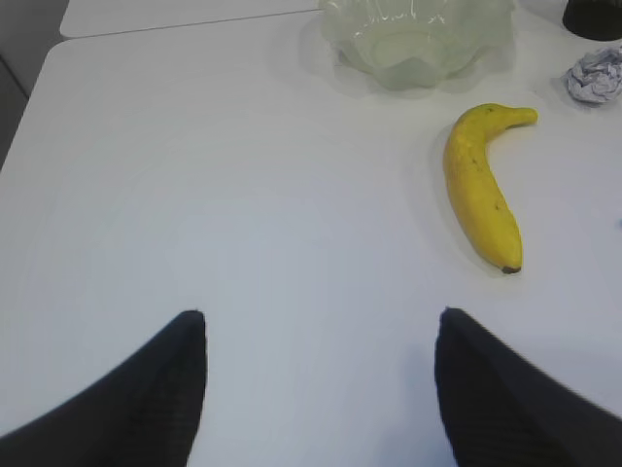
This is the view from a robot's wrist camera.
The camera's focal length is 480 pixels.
Which is farther out, pixel [458, 302] or pixel [430, 54]?
A. pixel [458, 302]
B. pixel [430, 54]
B.
What is the direct line distance between pixel [151, 59] and pixel [490, 257]?
A. 0.473 m
B. 0.286 m
A.
Verify: pixel [490, 257] has smaller depth from the camera than pixel [151, 59].
A. No
B. Yes
B.
How far away from the viewer does pixel [600, 350] sit?
A. 0.230 m
B. 0.340 m
B.
what depth is pixel [544, 170] at
A. 0.447 m
B. 2.909 m
C. 1.558 m
D. 0.834 m
A.
